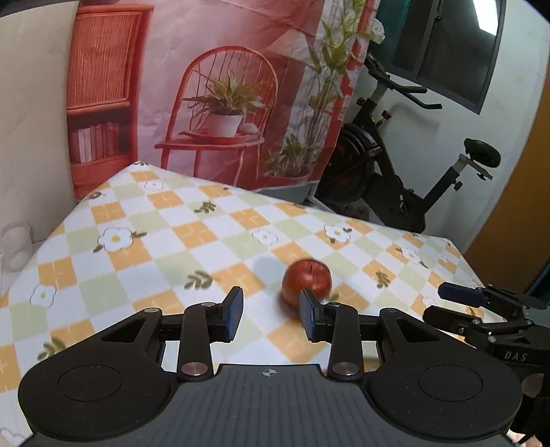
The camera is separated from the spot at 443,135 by 116.0cm.
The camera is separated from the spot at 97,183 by 64.7cm.
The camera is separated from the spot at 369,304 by 35.8cm.
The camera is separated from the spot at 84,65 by 41.7cm.
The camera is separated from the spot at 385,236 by 54.4cm.
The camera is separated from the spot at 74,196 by 64.6cm.
